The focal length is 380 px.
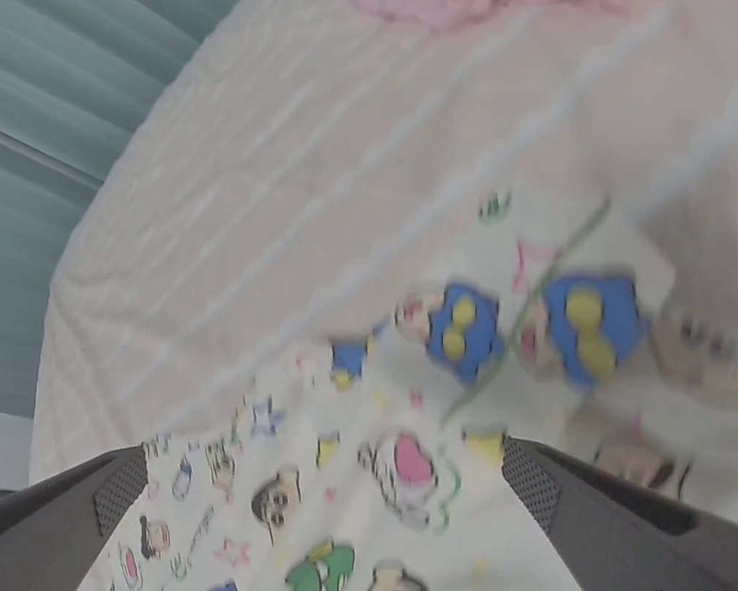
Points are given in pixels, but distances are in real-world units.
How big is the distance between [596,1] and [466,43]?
0.096 m

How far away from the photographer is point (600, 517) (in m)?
0.062

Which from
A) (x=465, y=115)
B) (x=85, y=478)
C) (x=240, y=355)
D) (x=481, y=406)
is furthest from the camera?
(x=240, y=355)

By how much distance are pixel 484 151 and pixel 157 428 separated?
14.62 inches

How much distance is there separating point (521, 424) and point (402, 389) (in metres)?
0.065

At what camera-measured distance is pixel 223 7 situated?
88.6cm

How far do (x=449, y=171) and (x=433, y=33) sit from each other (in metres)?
0.142

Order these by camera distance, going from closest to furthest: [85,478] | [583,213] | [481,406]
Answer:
1. [85,478]
2. [583,213]
3. [481,406]

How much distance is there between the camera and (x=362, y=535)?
7.26 inches

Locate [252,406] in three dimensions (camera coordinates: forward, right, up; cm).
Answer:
(24.9, -7.8, -7.7)

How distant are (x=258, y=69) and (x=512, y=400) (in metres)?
0.509

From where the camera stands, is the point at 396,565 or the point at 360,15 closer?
the point at 396,565

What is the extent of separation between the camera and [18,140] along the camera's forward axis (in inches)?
32.17

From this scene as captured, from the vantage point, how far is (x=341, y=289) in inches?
9.73

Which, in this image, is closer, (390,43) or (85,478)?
(85,478)

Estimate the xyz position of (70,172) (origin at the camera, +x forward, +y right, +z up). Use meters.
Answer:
(0.977, -0.979, 0.395)

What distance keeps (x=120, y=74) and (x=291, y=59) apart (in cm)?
88.0

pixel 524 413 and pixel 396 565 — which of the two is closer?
pixel 524 413

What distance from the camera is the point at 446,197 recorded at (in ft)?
0.720

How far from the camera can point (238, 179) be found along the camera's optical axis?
38.2cm

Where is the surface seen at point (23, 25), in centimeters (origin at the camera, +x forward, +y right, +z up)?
(62.3, -93.5, 73.9)

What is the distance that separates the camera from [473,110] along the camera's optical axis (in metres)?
0.225

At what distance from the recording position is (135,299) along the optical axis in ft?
1.519
